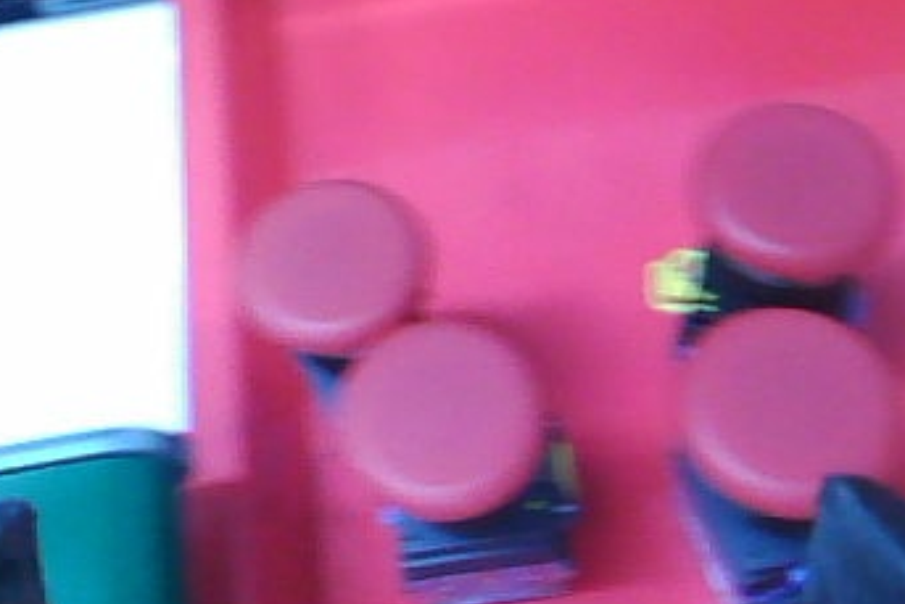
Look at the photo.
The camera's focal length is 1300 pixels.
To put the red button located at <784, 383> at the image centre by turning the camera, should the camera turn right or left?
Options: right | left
right

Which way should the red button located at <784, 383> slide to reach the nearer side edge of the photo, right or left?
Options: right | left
right

